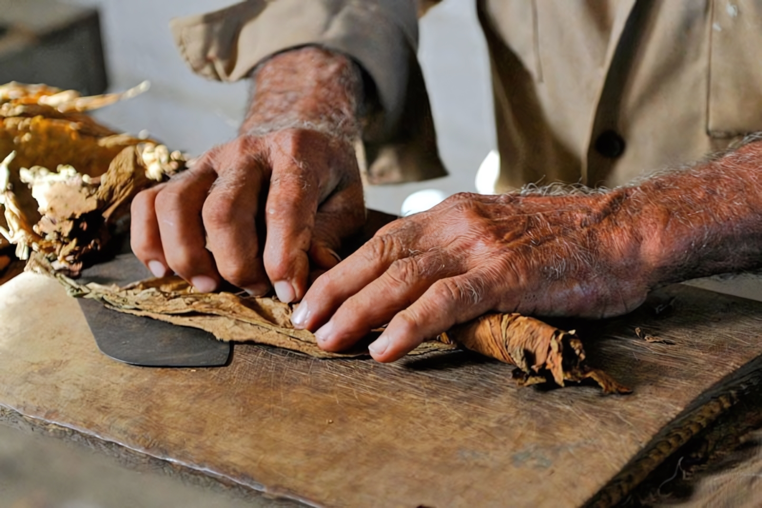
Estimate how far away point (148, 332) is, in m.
0.982
